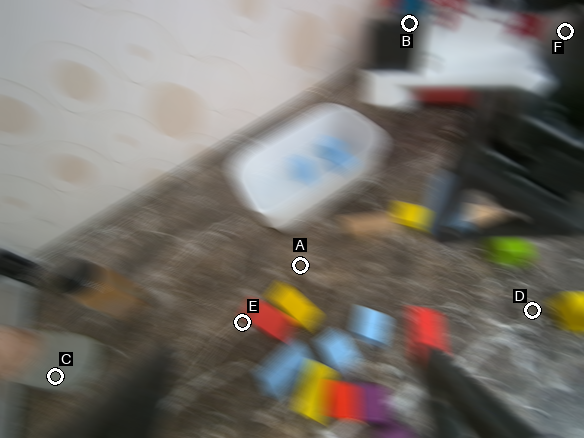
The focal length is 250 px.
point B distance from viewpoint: 4.8 inches
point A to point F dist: 12.6 inches
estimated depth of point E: 13.6 inches
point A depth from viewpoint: 14.7 inches
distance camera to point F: 4.4 inches
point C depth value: 12.4 inches
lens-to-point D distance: 10.9 inches
